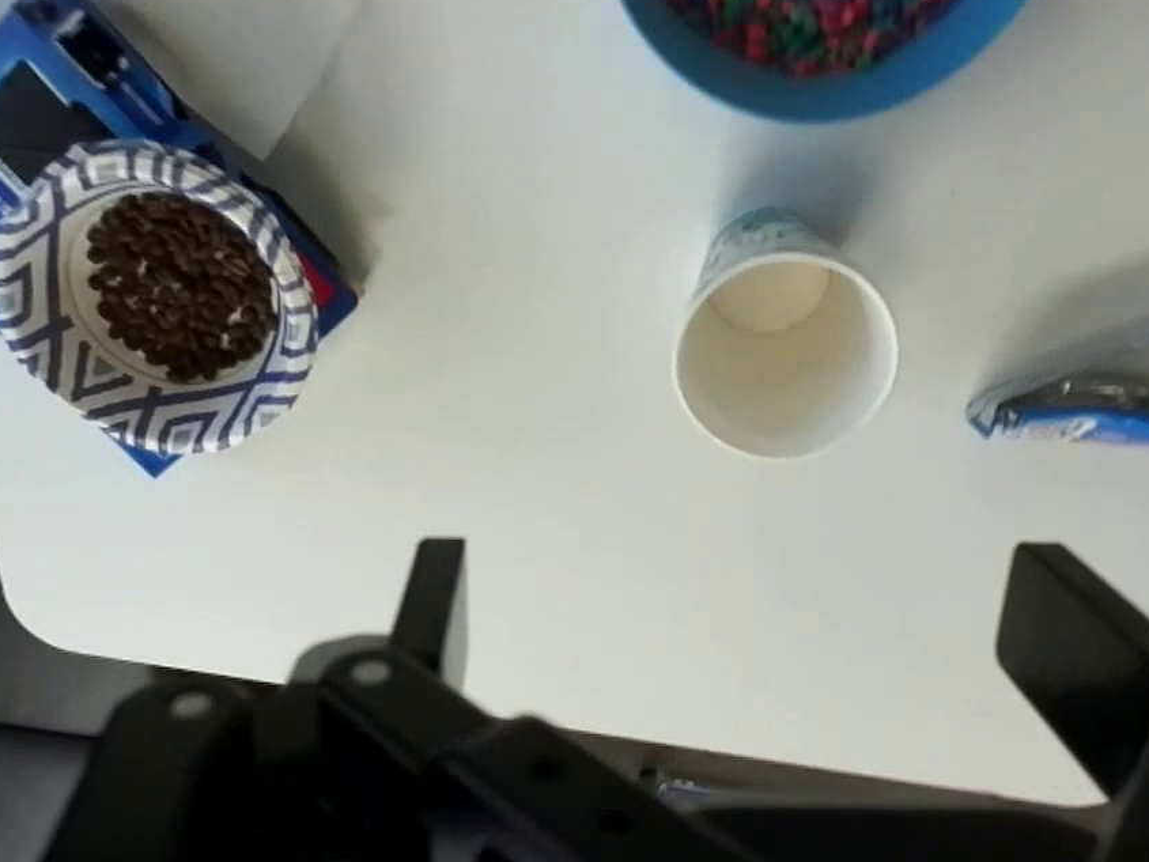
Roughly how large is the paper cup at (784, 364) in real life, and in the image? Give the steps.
Real span ≈ 9.3 cm
Edges: (754, 455), (824, 244)
Span in the image = √((824 − 754)² + (455 − 244)²) = 222 px
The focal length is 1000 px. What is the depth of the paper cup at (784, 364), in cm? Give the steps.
Depth = focal length × real span / span in the image = 1000 × 9.3 / 222 = 41.9 cm
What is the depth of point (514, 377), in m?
0.55
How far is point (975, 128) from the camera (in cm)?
45.8
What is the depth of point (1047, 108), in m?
0.45
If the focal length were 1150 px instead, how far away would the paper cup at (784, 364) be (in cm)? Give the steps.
Depth = focal length × real span / span in the image = 1150 × 9.3 / 222 = 48.2 cm
